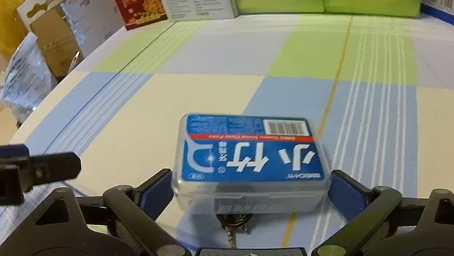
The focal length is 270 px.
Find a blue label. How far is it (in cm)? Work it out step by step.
Pixel: (240, 149)
Endpoints: (183, 147), (317, 151)
Size in pixels = sqrt((317 - 183)^2 + (151 - 147)^2) = 134 px
True size: about 7.5 cm
Distance = focal length * true size / size in pixels = 270 * 7.5 / 134 = 15.1 cm
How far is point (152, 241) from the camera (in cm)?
6.1
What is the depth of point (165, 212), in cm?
17.4
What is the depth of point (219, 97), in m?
0.259
